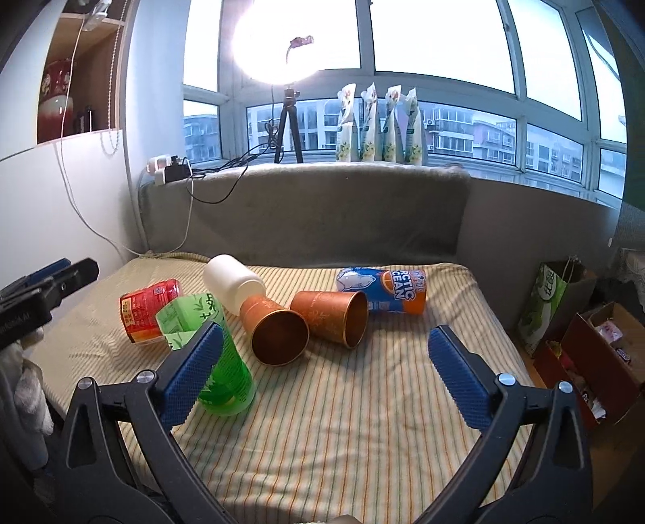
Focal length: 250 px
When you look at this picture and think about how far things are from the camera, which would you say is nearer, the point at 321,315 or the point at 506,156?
point at 321,315
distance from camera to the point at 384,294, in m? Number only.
0.320
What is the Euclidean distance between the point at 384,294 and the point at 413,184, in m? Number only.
0.257
